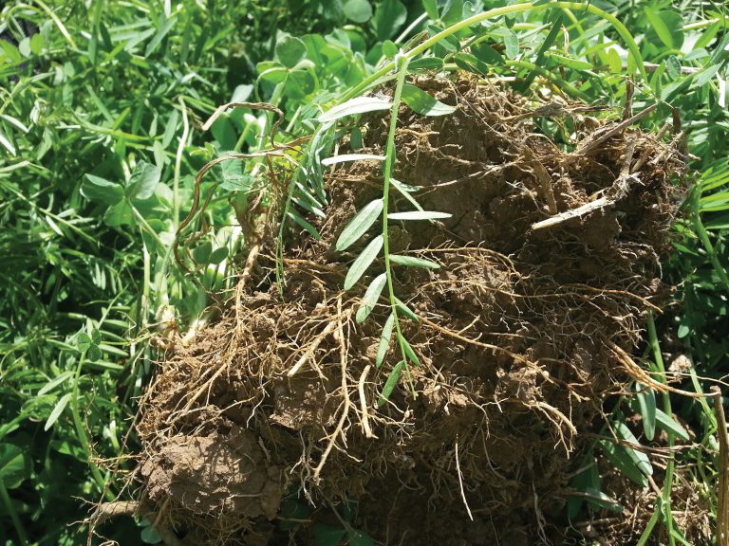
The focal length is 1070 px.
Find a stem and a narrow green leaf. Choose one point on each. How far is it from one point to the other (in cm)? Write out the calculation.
Stem: at (385, 197), depth ≈ 31.7 cm
Narrow green leaf: at (355, 108), depth ≈ 32.7 cm
Offset in the image plane ≈ 3.0 cm
Depth offset = 32.7 - 31.7 = 1.0 cm
Total distance = sqrt(offset in the image plane^2 + depth offset^2) = sqrt(3.0^2 + 1.0^2) = 3.2 cm
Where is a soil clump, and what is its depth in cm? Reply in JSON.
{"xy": [468, 337], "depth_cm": 33.6}
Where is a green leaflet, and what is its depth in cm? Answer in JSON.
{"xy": [384, 340], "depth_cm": 32.0}
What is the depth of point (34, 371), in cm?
39.9
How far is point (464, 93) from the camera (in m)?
0.342
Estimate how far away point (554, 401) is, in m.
0.340
